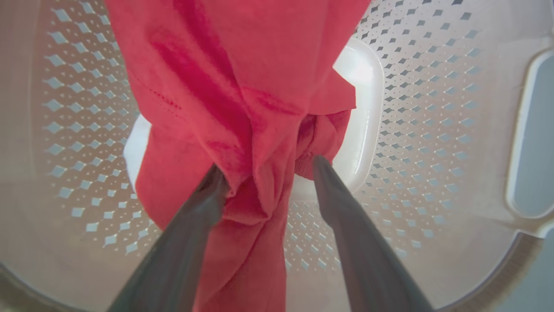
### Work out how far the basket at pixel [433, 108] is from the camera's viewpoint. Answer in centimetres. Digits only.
19

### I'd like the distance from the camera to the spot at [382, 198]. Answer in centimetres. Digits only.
22

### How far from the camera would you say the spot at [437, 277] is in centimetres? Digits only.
14

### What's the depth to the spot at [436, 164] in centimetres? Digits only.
18

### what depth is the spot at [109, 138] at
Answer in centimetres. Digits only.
16

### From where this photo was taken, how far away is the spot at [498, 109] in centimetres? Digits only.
14

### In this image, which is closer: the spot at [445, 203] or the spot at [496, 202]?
spot at [496, 202]

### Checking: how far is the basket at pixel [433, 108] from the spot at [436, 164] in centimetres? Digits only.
5

